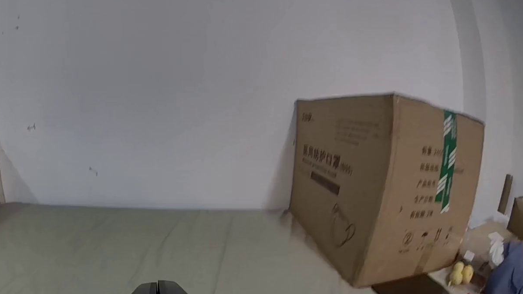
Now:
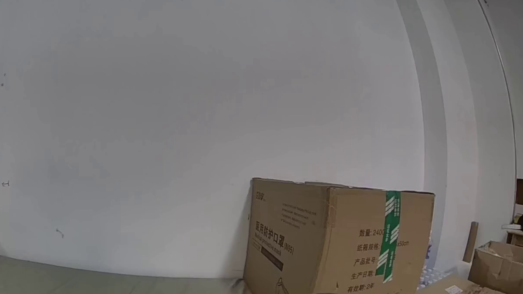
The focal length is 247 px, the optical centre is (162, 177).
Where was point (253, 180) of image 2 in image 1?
[297, 103]
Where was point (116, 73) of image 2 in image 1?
out of view
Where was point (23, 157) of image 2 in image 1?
[47, 97]
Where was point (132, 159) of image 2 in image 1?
[166, 84]
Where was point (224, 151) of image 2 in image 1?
[265, 71]
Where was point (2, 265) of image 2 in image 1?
[35, 213]
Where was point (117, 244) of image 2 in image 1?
[155, 177]
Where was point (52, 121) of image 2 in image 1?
[75, 55]
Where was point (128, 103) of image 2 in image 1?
[156, 27]
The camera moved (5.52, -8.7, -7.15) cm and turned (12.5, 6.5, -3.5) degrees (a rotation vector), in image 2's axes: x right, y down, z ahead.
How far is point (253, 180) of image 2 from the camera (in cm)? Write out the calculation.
In image 1: (297, 103)
Lens distortion: too large to triangulate
Depth ≈ 112.9 cm
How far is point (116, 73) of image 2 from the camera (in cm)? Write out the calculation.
In image 1: out of view, so can't triangulate
Depth ≈ 112.3 cm
